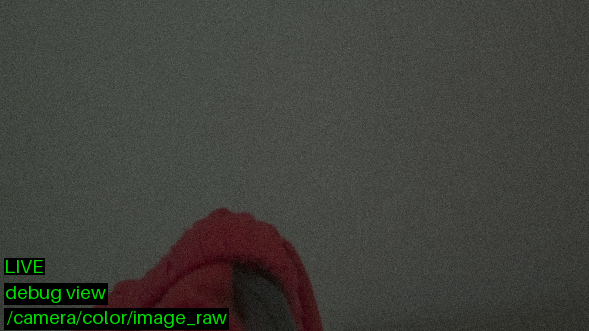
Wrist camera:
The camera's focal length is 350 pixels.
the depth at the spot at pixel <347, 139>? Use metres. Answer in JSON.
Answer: {"result_m": 0.566}
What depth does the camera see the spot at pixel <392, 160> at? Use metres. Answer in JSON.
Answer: {"result_m": 0.587}
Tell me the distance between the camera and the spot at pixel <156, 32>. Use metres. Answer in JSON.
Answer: {"result_m": 0.467}
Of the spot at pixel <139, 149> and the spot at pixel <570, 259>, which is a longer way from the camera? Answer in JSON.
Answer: {"result": "spot at pixel <570, 259>"}
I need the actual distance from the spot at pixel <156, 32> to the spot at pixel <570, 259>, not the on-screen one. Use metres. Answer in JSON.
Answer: {"result_m": 0.804}
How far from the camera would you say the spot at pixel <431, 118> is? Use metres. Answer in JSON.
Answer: {"result_m": 0.584}
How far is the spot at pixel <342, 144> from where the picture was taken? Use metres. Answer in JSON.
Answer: {"result_m": 0.566}
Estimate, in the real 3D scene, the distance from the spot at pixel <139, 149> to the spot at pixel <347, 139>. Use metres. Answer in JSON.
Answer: {"result_m": 0.321}
